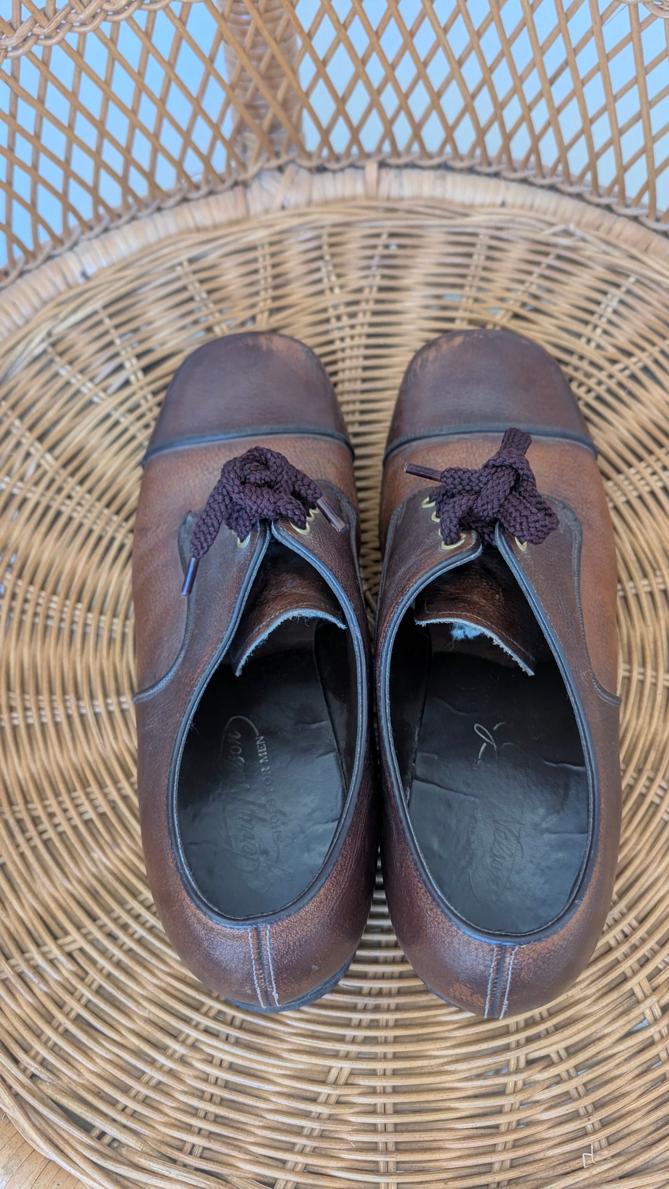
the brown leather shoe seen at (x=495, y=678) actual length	28.4 centimetres
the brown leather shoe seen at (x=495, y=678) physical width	9.7 centimetres
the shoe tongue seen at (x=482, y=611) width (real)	5.2 centimetres
